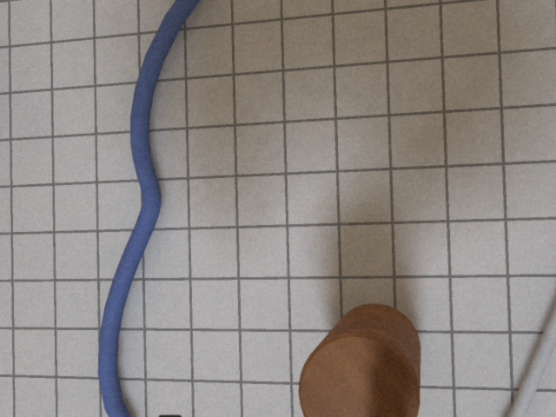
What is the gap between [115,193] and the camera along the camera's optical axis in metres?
0.22

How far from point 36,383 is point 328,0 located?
178 mm

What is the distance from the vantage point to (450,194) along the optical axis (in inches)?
7.38

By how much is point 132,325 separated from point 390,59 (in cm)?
13.3

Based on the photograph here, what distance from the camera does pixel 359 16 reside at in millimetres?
196

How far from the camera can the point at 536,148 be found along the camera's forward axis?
0.18 m

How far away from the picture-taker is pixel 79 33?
0.22 metres

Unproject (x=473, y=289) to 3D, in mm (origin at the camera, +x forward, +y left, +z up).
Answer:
(185, -64, -27)

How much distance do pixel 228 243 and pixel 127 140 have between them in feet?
0.18

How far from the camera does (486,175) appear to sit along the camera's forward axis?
0.18 meters

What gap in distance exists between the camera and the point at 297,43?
202mm

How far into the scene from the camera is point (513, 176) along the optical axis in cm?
18.3

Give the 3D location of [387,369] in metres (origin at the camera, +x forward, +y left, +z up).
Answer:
(0.139, -0.027, -0.039)

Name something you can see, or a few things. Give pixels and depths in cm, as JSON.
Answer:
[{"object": "cylinder", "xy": [364, 367], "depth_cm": 14.0}]

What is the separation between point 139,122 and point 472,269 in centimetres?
12.6
